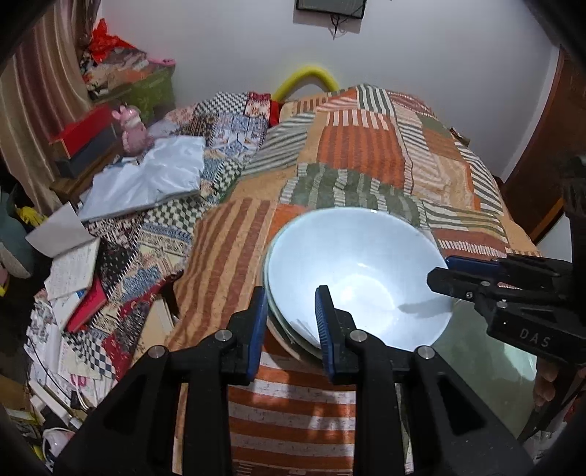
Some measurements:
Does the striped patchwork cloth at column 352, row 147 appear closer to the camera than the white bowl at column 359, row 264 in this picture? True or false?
false
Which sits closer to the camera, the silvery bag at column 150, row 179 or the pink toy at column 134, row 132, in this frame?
silvery bag
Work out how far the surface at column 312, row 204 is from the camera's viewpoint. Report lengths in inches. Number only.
11.3
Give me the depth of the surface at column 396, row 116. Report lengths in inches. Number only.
20.0
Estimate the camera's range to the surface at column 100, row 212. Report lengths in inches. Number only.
16.9
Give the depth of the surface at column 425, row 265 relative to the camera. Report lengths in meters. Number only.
0.157
